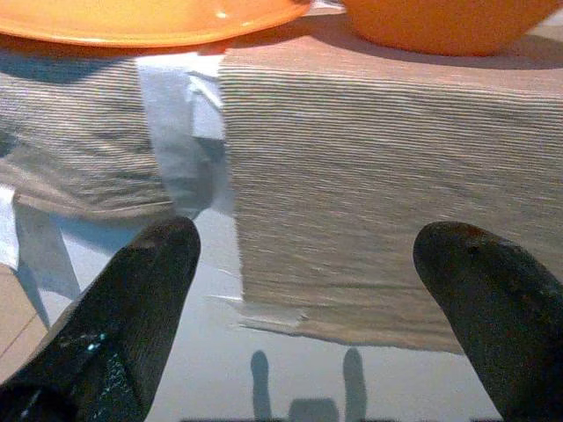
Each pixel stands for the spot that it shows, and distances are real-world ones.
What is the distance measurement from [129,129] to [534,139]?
0.572ft

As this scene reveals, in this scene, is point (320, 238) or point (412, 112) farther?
point (320, 238)

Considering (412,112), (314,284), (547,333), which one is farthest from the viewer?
(314,284)

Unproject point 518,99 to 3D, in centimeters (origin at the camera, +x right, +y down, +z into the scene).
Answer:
(9.4, -4.2, 14.0)

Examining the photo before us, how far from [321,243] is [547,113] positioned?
116 mm

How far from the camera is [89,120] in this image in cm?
16.2

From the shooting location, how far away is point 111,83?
154 millimetres

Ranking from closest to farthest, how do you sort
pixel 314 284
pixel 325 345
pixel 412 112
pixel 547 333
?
pixel 547 333
pixel 412 112
pixel 314 284
pixel 325 345

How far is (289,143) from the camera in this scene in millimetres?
161

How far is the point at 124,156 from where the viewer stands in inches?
6.84

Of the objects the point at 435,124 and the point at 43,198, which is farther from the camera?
the point at 43,198

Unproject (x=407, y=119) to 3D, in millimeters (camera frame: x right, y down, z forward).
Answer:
(52, -36, 146)

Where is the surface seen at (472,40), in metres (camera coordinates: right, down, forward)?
(0.091, -0.079, 0.169)

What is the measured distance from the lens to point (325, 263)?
208mm

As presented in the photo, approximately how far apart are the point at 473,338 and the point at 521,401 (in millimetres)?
15

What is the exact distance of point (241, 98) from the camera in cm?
15.3

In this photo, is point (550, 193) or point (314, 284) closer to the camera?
point (550, 193)

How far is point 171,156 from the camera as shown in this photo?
0.571 ft

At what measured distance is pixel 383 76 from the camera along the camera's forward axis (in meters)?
0.148

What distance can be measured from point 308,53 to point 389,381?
0.836ft

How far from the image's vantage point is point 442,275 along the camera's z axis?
9.0cm

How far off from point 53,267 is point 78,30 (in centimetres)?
19.3

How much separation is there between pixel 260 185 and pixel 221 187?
0.084 feet
